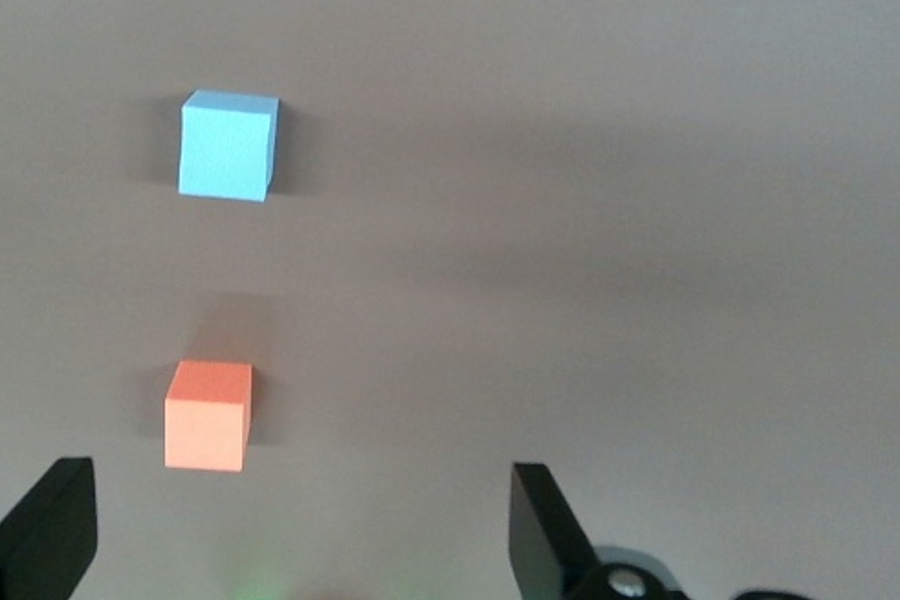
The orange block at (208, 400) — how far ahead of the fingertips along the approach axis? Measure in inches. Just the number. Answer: 14.7
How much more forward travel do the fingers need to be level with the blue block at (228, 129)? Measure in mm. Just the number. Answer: 318
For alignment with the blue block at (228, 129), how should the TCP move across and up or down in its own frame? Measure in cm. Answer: left 7.1, up 8.3
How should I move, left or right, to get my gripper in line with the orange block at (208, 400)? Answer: left
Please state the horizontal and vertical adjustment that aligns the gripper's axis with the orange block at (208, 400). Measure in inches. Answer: left 4.0, down 4.9
